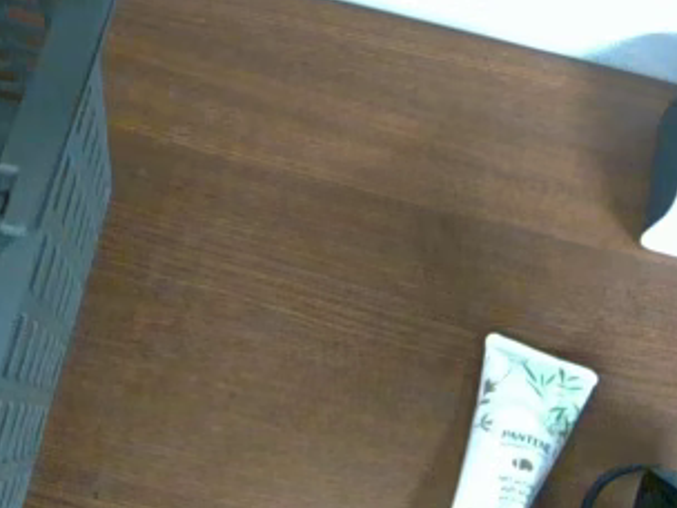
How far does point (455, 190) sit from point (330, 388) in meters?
0.174

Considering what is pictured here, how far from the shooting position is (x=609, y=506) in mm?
502

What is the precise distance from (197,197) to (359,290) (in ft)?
0.442

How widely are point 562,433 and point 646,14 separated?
0.300m

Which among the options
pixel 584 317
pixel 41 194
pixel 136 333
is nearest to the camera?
pixel 41 194

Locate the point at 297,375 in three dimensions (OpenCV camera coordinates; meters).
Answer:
(-0.029, 0.083, 0.496)

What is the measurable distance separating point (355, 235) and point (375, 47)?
153 millimetres

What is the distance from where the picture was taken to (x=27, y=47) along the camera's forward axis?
0.407m

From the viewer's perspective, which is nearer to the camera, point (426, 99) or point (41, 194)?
point (41, 194)

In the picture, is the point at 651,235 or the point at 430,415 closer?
the point at 430,415

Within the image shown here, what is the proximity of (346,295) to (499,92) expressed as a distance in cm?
20.3

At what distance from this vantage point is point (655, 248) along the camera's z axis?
21.74 inches

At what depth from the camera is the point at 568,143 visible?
569 mm

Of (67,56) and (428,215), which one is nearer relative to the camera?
(67,56)

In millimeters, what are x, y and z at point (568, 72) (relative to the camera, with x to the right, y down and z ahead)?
(180, -143, 586)

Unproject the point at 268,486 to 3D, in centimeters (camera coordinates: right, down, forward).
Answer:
(-4.7, 15.4, 47.4)

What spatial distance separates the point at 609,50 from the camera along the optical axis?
0.575m

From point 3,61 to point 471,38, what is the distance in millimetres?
349

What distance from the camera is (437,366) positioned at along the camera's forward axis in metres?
0.511

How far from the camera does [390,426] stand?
0.496 meters

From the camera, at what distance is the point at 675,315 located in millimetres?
546

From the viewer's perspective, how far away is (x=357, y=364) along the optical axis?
19.82 inches

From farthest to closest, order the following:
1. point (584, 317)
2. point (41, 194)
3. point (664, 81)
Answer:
point (664, 81) → point (584, 317) → point (41, 194)
